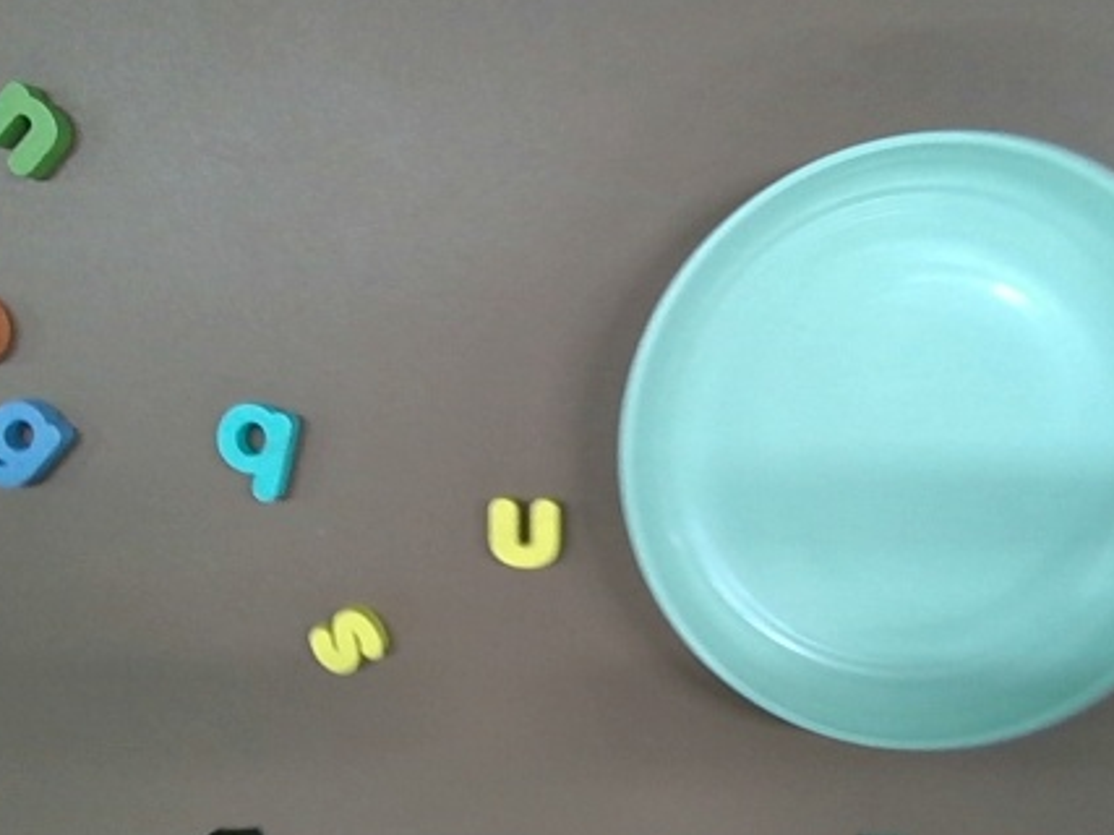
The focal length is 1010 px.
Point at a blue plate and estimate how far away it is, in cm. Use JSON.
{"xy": [937, 447], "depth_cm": 34.1}
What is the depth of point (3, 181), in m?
0.341
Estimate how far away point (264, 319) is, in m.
0.347
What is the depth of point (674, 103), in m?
0.329
